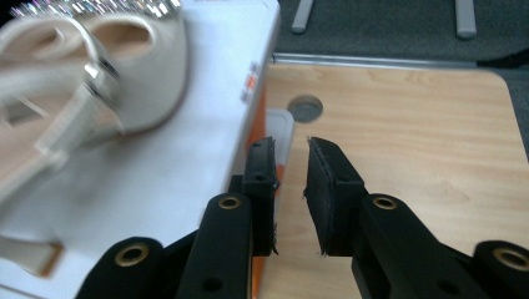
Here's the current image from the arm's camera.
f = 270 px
If the round hole plug is nudged a bit to the left in the camera view, does the horizontal gap between it and the sandal shrink?

yes

Suppose the sandal stays put and the round hole plug gets nudged away from it. Seen from the camera, does the round hole plug slide right or left?

right

Would a camera move just long enough to touch the sandal be too short to touch the round hole plug?

yes

